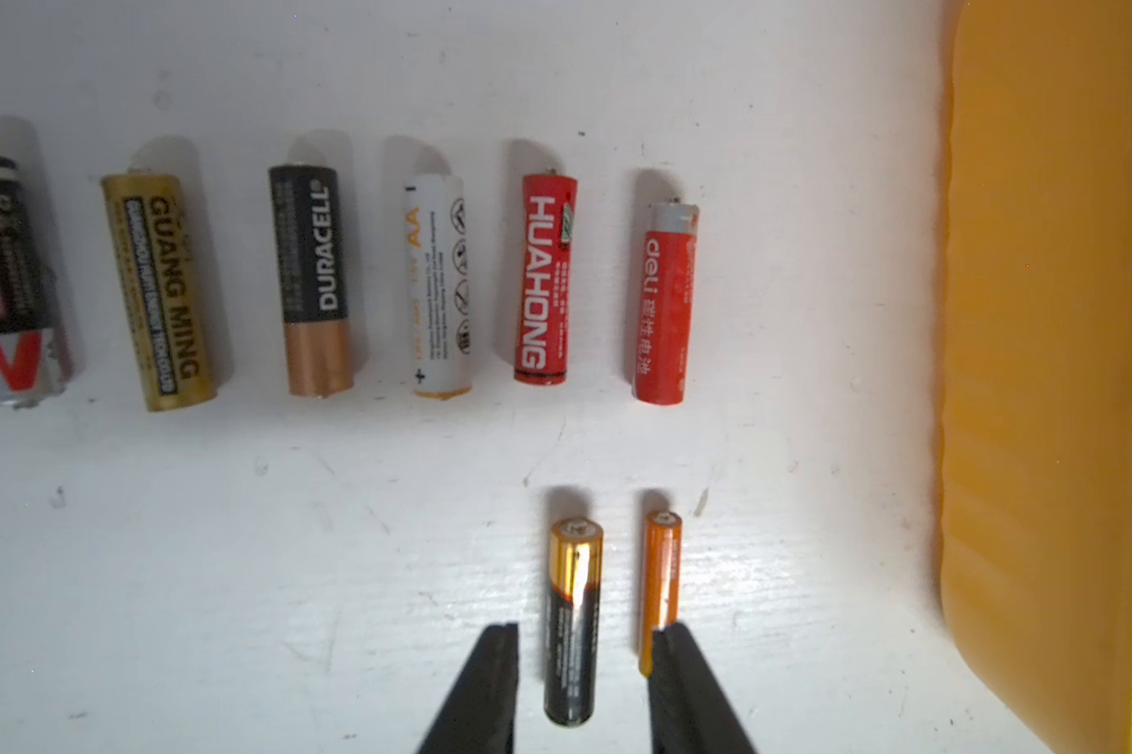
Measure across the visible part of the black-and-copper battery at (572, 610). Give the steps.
Actual size ≈ 5.1 cm
Endpoints: (568, 725), (577, 518)
Size in pixels = sqrt((577 - 568)^2 + (725 - 518)^2) = 207 px
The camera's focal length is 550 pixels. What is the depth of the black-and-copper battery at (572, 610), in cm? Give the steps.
Distance = focal length * actual size / size in pixels = 550 * 5.1 / 207 = 13.6 cm
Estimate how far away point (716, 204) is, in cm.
14.8
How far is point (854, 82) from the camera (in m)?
0.151
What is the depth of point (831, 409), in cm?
16.2
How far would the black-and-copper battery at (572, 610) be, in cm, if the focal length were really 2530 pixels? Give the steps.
Distance = focal length * actual size / size in pixels = 2530 * 5.1 / 207 = 62.3 cm
